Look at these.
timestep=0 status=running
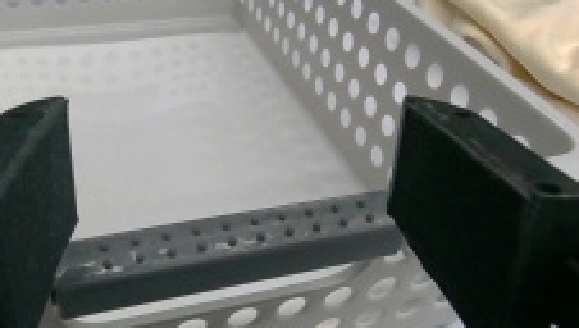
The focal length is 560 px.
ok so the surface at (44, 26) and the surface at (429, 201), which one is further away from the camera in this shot The surface at (44, 26)
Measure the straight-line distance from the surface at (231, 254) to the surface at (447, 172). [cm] About 4.3 centimeters
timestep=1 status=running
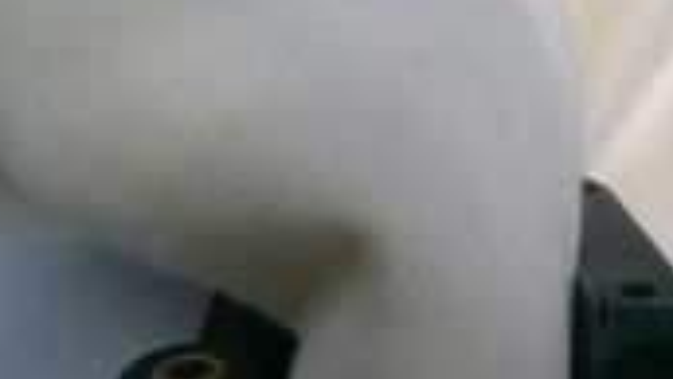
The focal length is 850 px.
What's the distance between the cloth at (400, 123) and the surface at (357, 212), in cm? About 0.9 centimeters
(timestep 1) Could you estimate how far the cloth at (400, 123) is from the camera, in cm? About 7.3 centimeters
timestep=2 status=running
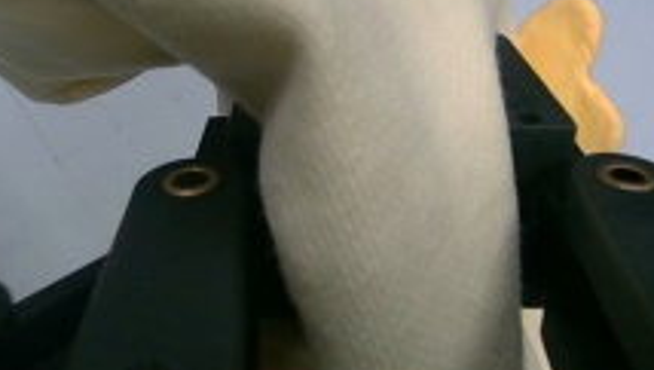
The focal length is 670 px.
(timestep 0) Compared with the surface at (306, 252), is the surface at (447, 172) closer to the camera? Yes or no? Yes
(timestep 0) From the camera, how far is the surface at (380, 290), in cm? About 17.0 centimeters
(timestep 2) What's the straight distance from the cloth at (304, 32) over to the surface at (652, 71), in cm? About 36.7 centimeters
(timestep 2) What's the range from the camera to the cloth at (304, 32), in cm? About 7.4 centimeters
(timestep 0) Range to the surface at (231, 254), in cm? About 11.1 centimeters
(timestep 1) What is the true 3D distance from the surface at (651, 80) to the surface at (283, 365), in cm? About 7.8 centimeters
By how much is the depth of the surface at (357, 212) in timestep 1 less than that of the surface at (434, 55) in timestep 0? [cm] 14.1 centimeters
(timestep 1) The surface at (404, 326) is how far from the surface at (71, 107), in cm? About 3.1 centimeters
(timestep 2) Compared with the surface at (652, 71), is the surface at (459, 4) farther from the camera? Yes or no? No
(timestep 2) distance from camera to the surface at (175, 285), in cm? About 6.5 centimeters
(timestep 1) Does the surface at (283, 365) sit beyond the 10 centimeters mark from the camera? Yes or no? No
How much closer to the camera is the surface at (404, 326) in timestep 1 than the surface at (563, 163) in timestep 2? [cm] 2.1 centimeters
